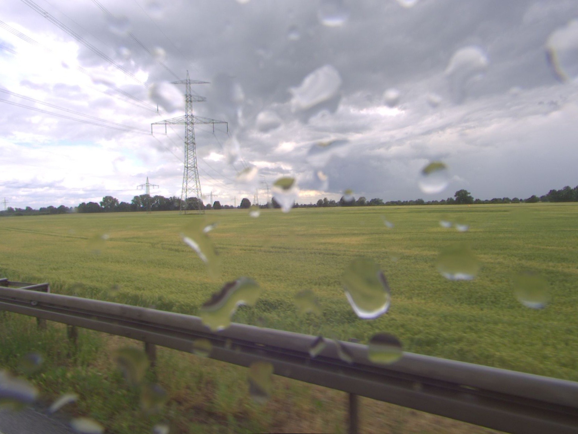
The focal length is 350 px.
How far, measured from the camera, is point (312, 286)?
11.7 meters

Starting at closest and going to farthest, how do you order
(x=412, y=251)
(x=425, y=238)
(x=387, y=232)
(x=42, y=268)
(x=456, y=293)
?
(x=456, y=293) → (x=42, y=268) → (x=412, y=251) → (x=425, y=238) → (x=387, y=232)

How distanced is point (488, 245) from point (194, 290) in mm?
20005

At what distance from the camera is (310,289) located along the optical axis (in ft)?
37.3

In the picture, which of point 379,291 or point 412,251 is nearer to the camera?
point 379,291

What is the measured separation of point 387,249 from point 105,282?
50.7ft

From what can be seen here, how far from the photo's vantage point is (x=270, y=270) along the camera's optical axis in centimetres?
1457

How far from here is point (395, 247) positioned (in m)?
23.1

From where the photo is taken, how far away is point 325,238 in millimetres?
29443

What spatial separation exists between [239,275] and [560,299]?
10.4m

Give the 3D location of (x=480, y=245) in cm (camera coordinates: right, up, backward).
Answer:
(1252, -179, -2312)

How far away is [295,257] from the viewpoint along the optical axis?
18829mm

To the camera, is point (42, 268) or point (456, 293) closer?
point (456, 293)

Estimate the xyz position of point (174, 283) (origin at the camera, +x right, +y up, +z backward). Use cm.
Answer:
(-380, -211, -1172)

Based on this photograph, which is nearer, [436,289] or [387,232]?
[436,289]

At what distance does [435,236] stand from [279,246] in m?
14.6

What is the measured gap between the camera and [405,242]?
25.9 m

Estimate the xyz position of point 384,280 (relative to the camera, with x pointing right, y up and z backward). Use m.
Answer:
(3.30, -2.11, -12.13)

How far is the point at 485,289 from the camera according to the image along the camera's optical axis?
11071 mm

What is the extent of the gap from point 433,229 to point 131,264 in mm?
30111

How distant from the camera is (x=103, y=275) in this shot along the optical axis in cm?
1360

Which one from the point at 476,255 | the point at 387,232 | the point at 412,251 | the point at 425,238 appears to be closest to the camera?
the point at 476,255

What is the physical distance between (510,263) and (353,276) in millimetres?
8208
